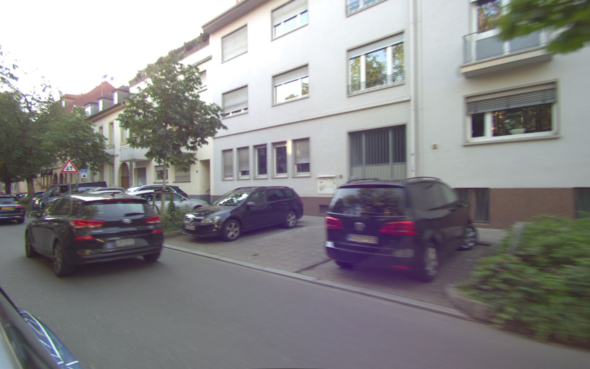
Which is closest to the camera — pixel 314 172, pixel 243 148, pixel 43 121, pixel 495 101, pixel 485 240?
pixel 485 240

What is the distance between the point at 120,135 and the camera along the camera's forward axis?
2782cm

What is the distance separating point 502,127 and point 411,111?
5633 millimetres

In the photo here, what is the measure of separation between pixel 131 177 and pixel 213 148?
1183 cm

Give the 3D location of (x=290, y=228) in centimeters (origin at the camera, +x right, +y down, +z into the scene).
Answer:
(-1, 150, 1064)

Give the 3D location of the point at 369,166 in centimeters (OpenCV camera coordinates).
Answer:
(308, -63, 1193)

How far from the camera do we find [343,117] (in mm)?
12457

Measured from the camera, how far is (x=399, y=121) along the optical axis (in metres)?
11.0

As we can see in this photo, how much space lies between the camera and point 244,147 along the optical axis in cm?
1657

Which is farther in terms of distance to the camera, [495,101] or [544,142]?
[495,101]

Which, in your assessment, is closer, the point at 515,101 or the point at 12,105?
the point at 515,101

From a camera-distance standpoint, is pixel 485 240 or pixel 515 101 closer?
pixel 485 240

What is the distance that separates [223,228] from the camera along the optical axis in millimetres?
8488

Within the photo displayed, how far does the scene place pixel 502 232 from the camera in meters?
8.11

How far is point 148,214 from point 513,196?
943 cm

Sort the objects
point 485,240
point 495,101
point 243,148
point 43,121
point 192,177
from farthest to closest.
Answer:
point 43,121, point 192,177, point 243,148, point 495,101, point 485,240

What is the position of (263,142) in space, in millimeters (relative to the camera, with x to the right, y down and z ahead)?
(-1362, -2025, 15521)

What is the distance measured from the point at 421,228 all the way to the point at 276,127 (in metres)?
11.2

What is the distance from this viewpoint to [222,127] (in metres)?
10.8

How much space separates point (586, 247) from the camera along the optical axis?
11.6ft

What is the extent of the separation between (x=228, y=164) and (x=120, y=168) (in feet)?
51.7

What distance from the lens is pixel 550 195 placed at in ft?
26.8

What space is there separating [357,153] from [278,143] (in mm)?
3970
